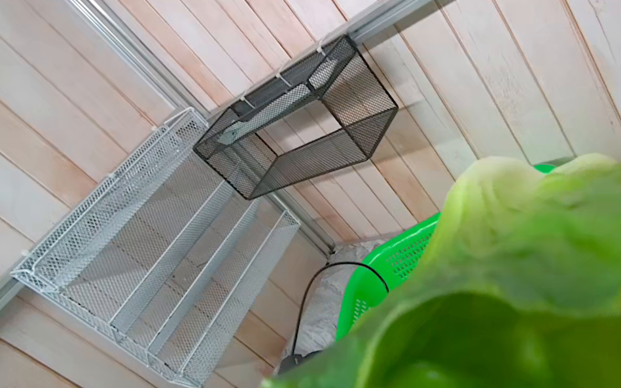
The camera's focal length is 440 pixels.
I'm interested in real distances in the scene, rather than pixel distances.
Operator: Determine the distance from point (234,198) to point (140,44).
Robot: 30.9 cm
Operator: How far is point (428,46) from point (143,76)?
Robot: 53.8 cm
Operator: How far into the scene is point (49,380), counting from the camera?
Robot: 76.9 cm
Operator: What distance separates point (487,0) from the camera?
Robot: 50.5 cm
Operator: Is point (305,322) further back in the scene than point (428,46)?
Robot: Yes
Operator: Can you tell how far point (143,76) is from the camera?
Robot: 87.2 cm
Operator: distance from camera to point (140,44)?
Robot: 86.2 cm
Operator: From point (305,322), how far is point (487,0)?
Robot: 68.7 cm
